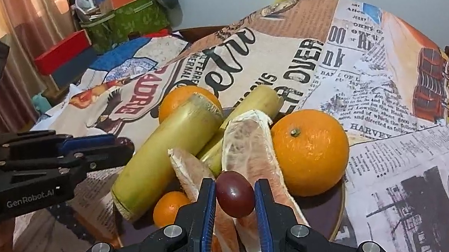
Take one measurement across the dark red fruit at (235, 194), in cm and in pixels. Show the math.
Real size ≈ 2.3 cm
Endpoints: (233, 171), (237, 217)
Apparent size = √((237 − 233)² + (217 − 171)²) = 46 px
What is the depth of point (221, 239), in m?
0.126
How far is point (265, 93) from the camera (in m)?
0.216
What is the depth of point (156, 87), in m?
0.342
